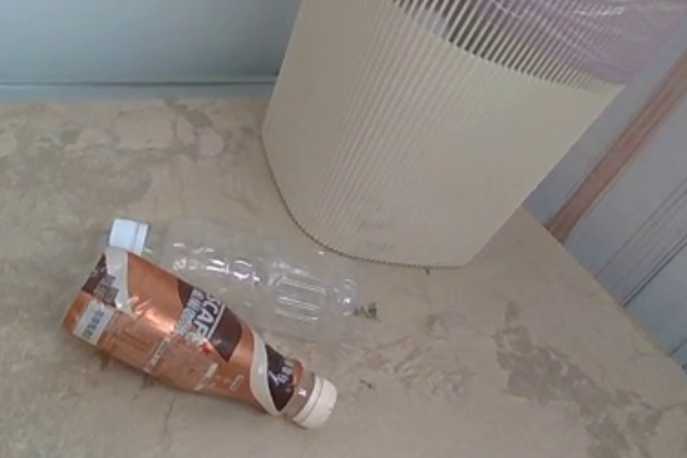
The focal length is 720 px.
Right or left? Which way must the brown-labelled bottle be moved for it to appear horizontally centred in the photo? right
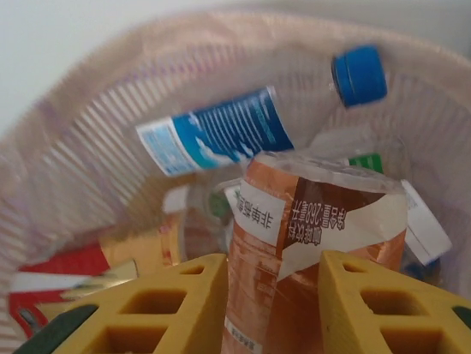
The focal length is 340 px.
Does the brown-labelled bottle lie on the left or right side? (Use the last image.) right
